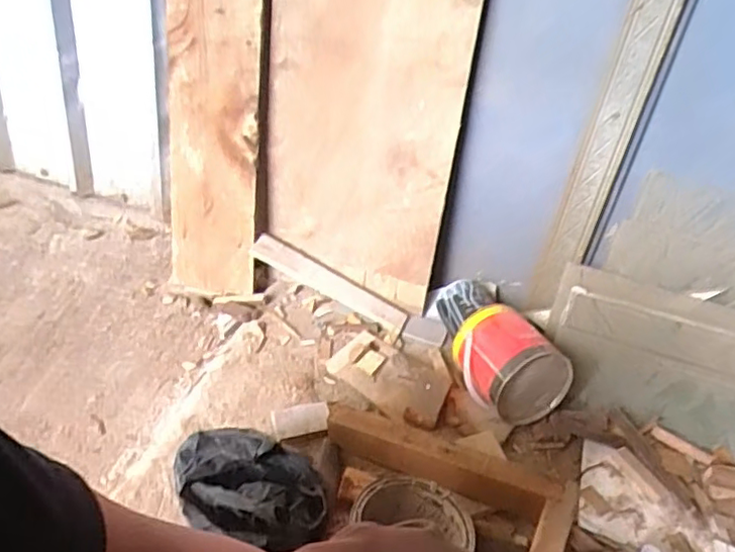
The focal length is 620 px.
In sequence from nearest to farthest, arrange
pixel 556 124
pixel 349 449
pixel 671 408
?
pixel 349 449 < pixel 671 408 < pixel 556 124

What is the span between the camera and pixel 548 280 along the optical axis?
124.9cm

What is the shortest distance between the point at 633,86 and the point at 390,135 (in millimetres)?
445

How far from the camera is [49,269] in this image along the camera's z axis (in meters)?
1.39

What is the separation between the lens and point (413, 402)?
3.536ft

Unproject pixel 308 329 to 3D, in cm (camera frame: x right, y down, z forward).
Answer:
(-12.0, 10.7, 126.4)

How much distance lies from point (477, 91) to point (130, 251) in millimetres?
870

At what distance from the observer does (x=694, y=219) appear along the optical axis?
1118 millimetres

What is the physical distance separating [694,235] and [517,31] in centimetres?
48.4

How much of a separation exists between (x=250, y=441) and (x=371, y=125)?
0.69m

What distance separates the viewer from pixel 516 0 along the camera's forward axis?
3.351ft

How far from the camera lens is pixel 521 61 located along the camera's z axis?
1.10m

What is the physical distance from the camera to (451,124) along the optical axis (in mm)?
1129

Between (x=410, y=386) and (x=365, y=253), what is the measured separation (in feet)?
1.04

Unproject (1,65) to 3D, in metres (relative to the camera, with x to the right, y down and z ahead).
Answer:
(-0.884, -0.509, 1.521)

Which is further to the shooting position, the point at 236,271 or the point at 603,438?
the point at 236,271

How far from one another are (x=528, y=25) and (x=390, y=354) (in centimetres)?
63.7

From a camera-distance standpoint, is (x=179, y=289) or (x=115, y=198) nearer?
(x=179, y=289)

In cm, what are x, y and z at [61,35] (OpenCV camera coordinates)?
(-69.1, -54.0, 141.7)

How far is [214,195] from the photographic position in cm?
125.3

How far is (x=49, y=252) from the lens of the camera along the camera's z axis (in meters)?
1.45

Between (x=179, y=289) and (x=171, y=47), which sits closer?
(x=171, y=47)

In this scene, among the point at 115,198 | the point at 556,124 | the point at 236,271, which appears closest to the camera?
the point at 556,124
